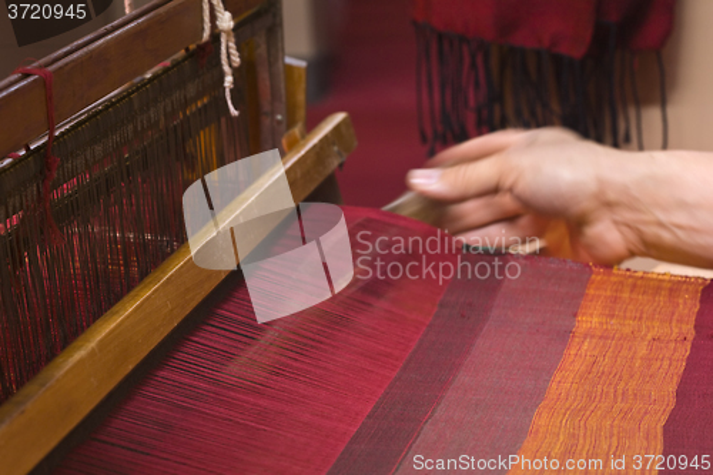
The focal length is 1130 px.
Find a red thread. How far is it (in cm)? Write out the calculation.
Position in the image: (47, 156)
Edge pixels: (40, 67), (54, 243)
Span in pixels = √((54 - 40)² + (243 - 67)²) = 177 px
Real span ≈ 16.0 cm
Depth = focal length · real span / span in pixels = 1130 · 16.0 / 177 = 102.1 cm
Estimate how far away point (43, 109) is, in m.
1.005
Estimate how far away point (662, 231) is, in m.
1.328
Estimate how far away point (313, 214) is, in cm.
137.2
